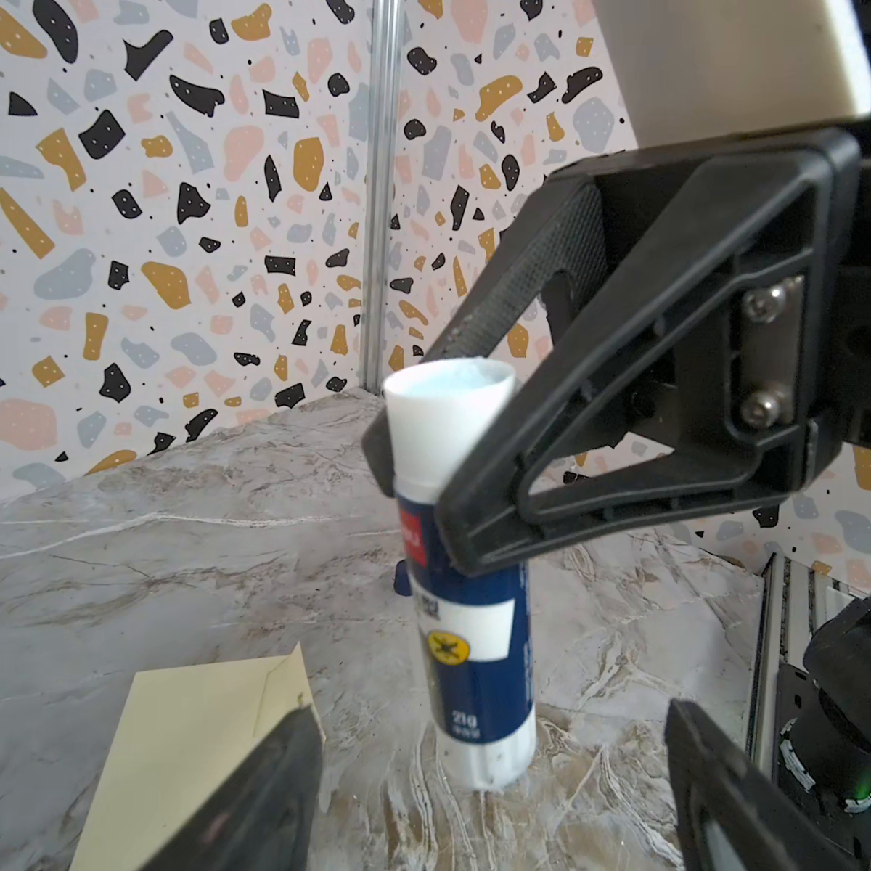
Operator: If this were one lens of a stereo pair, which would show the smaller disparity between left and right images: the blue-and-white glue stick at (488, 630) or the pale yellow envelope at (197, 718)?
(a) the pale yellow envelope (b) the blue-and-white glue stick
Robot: a
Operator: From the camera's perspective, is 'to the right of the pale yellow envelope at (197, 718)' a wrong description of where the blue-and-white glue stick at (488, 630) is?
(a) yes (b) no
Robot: b
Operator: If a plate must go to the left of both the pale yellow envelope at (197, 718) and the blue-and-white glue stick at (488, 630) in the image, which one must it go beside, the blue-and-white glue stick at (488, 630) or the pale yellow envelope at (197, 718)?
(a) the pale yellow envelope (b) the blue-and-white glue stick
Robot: a
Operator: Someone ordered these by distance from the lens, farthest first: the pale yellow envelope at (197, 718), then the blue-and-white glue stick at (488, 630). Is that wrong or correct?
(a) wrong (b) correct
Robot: b
